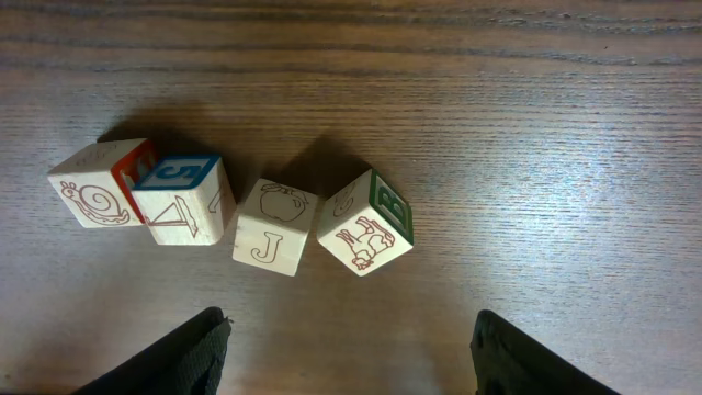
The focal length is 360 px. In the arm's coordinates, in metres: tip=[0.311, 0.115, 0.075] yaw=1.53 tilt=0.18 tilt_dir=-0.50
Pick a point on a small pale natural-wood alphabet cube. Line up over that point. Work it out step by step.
Small pale natural-wood alphabet cube: at (364, 229)
Spot straight below the gripper: (360, 202)
Gap right in the image ~ 0.002 m
Gap up in the image ~ -0.010 m
Image right, in the arm's axes = (cos(yaw), sin(yaw)) = (cos(1.53), sin(1.53)) = (0.041, 0.999)
Image up, in the arm's axes = (-sin(yaw), cos(yaw)) = (-0.999, 0.041)
Move = gap right * image right + gap up * image up = 0.002 * (0.041, 0.999) + (-0.010) * (-0.999, 0.041) = (0.010, 0.002) m
Goal = tip + move = (0.311, 0.115) + (0.010, 0.002) = (0.321, 0.117) m
Length of the move = sqrt(0.010**2 + 0.002**2) = 0.010 m
Lined up already (within 0.02 m)? 0.010 < 0.02, so yes
